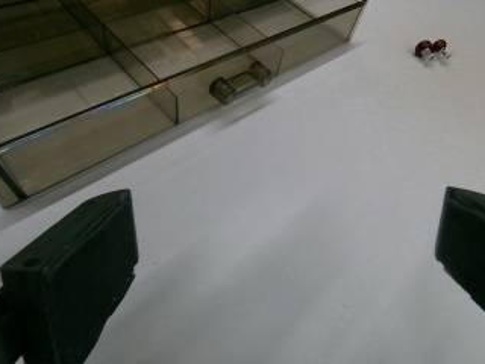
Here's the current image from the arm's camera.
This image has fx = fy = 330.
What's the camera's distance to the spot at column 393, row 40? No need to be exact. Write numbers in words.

two hundred forty-six millimetres

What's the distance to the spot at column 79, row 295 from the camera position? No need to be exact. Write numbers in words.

sixty-three millimetres

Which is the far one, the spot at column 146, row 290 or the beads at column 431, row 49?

the beads at column 431, row 49

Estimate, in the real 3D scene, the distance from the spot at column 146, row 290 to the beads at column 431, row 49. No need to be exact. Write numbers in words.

two hundred forty-six millimetres

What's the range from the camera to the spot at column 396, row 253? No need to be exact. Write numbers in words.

one hundred thirty-eight millimetres

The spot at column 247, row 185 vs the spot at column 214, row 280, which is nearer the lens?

the spot at column 214, row 280

